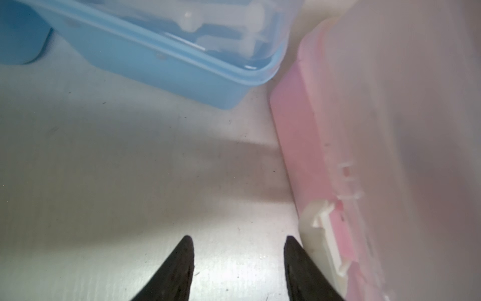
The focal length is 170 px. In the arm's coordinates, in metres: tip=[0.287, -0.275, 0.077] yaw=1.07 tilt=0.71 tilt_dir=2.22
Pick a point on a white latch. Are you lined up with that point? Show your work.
White latch: pixel (322, 227)
Going straight down, the gripper lands at: (217, 219)
Error right in the image ≈ 0.054 m
Error up in the image ≈ 0.005 m (as if seen from straight overhead; perspective puts the point's pixel below the landing spot)
Image right, in the arm's axes = (cos(yaw), sin(yaw)) = (cos(1.07), sin(1.07)) = (0.480, 0.877)
Image up, in the arm's axes = (-sin(yaw), cos(yaw)) = (-0.877, 0.480)
Move = error right · image right + error up · image up = 0.054 · (0.480, 0.877) + 0.005 · (-0.877, 0.480) = (0.022, 0.050) m
Target = tip + move = (0.287, -0.275) + (0.022, 0.050) = (0.309, -0.225) m
Length of the move = √(0.022² + 0.050²) = 0.055 m
Lined up (within 0.02 m)? 0.055 ≥ 0.02, so no
